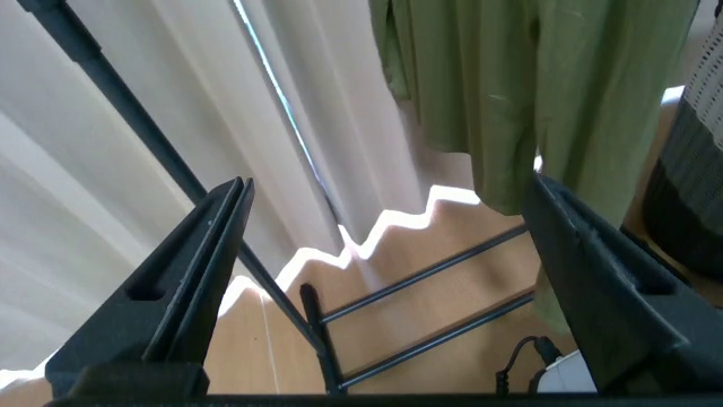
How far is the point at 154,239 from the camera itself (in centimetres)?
72.8

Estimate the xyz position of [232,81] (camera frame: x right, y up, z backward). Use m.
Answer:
(-0.193, 0.183, -0.560)

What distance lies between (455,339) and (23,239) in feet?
2.71

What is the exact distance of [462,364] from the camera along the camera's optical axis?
0.72m

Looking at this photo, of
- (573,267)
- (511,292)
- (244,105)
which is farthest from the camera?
(511,292)

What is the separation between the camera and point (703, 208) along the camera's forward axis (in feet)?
2.13

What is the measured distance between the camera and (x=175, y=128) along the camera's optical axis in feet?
1.90

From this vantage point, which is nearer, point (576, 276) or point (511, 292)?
point (576, 276)

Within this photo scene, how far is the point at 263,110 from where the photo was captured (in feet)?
1.98

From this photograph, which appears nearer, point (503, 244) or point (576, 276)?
point (576, 276)

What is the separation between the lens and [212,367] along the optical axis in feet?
2.73

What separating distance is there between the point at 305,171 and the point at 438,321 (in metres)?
0.42

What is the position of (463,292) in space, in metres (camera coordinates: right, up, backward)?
(0.235, -0.203, -0.808)

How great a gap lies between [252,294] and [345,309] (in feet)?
0.83

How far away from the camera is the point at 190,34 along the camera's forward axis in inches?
19.70

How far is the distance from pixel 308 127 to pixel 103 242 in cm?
46.3

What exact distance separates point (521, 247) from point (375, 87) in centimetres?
50.4

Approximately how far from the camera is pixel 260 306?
0.89 metres

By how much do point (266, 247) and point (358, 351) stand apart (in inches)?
12.21

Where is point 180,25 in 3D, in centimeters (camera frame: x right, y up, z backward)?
(-24.0, 23.7, -48.9)

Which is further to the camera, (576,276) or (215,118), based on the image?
(215,118)

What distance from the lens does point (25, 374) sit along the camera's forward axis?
885 mm

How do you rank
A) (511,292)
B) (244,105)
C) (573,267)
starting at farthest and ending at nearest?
(511,292)
(244,105)
(573,267)
